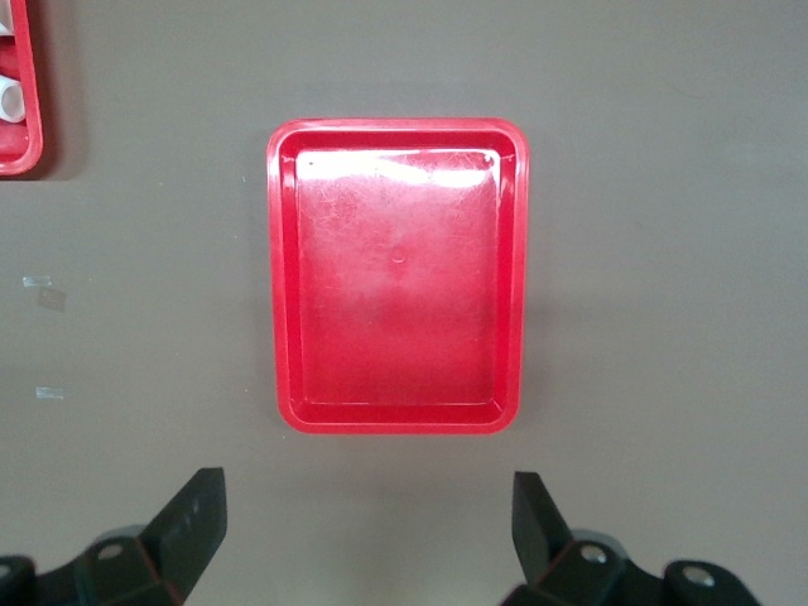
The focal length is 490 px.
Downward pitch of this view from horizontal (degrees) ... 80
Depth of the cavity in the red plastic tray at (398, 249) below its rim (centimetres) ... 3.0
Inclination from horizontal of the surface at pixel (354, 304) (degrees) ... 0
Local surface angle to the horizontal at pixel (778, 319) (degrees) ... 0
